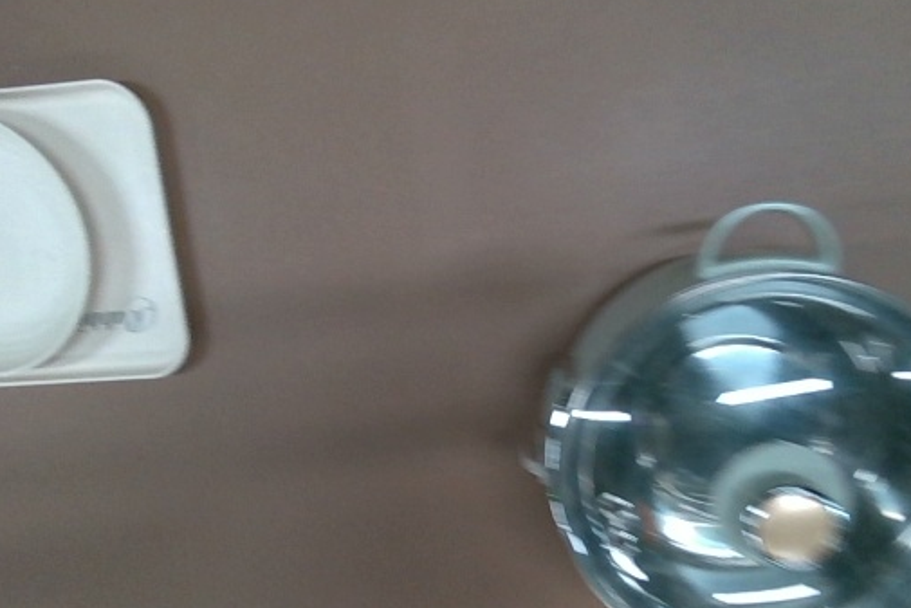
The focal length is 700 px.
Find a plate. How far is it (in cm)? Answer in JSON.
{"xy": [13, 231], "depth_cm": 53.8}
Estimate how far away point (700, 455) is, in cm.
49.3
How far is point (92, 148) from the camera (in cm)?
51.5
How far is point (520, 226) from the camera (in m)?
0.50
